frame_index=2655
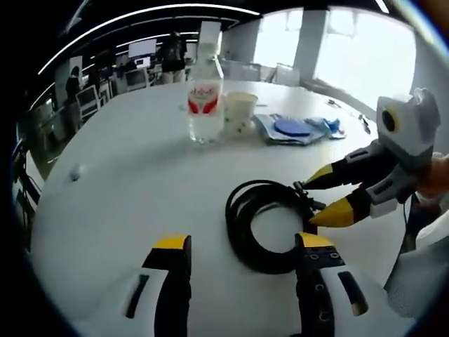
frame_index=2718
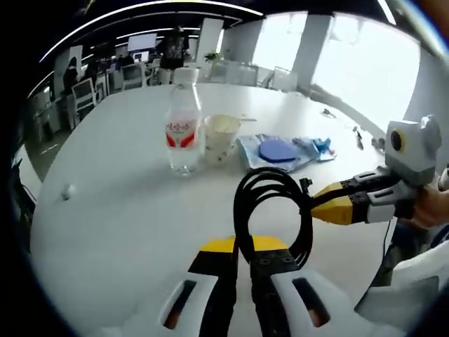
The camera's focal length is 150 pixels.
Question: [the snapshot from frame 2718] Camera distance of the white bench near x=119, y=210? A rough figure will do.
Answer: Somewhere near 17 centimetres.

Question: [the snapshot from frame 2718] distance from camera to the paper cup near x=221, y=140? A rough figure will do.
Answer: Around 24 centimetres.

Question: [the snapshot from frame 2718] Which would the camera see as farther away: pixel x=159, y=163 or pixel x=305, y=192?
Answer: Pixel x=159, y=163 sits farther back.

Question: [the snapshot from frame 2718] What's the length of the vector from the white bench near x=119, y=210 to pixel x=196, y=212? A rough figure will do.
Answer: Just about 13 centimetres.

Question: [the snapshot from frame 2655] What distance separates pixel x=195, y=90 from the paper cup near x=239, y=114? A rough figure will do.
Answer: Somewhere around 9 centimetres.

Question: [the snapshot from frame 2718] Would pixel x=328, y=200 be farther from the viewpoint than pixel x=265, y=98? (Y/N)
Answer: N

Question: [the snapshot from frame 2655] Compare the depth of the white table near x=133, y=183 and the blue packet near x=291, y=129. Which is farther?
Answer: I'd go with the blue packet.

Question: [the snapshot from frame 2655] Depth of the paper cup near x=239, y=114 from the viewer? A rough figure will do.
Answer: I'd estimate 25 centimetres.

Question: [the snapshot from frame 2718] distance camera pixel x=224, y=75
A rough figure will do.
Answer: About 170 centimetres from the camera.

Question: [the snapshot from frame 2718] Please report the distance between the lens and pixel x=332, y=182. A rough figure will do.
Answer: Somewhere near 33 centimetres.

